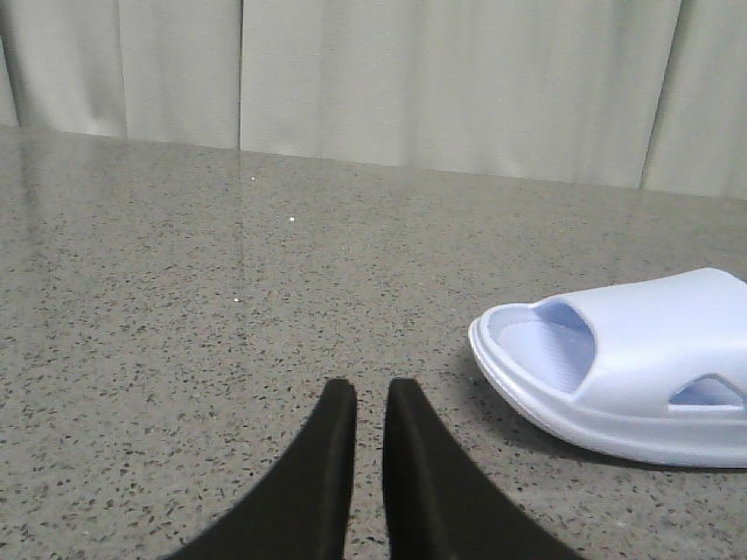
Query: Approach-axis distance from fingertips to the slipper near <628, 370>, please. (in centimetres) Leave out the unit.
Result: 9.9
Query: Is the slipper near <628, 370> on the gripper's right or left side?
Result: right
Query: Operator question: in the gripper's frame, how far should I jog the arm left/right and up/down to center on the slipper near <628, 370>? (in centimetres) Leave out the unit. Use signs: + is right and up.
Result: [10.2, -5.0]
